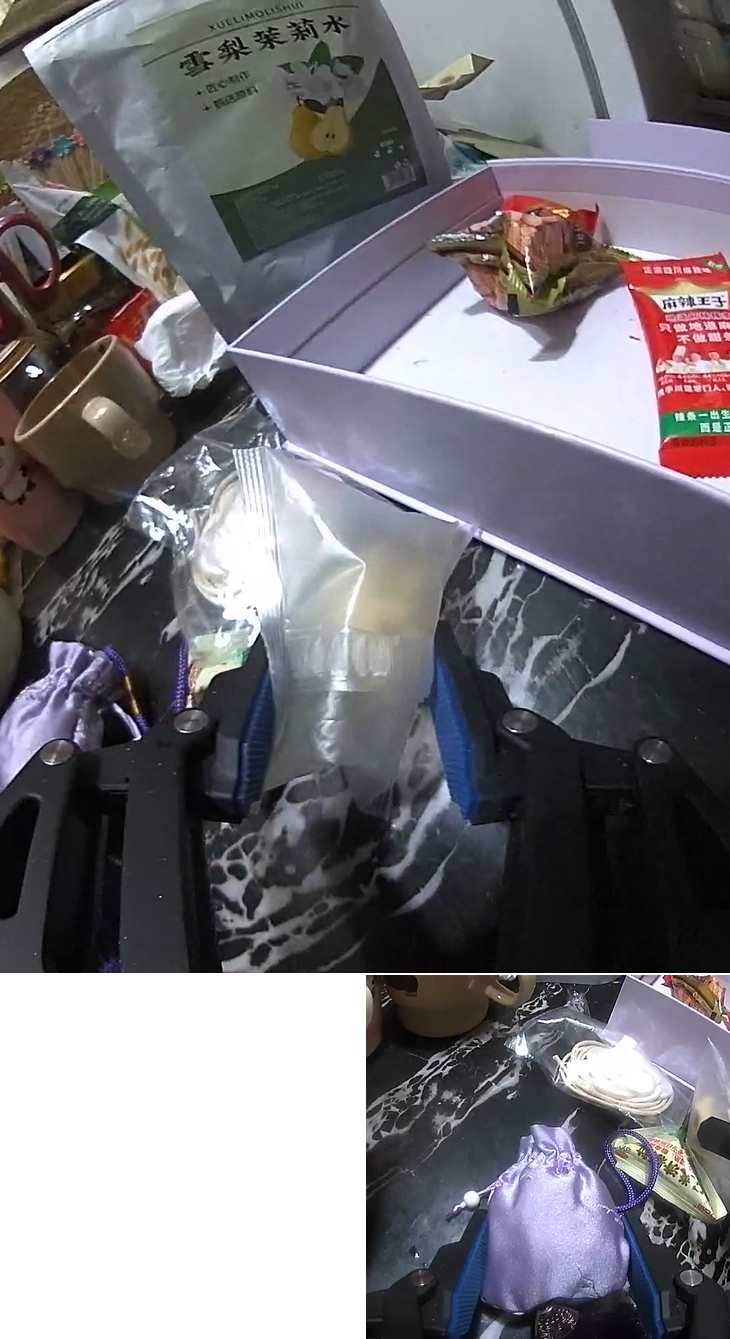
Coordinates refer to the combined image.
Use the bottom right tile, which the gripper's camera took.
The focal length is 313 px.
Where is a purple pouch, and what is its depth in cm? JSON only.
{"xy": [554, 1229], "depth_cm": 9.7}
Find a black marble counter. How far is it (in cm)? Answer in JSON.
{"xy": [432, 1149], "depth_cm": 15.6}
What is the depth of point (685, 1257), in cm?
14.6
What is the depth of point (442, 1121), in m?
0.167
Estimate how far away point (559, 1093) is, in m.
0.196
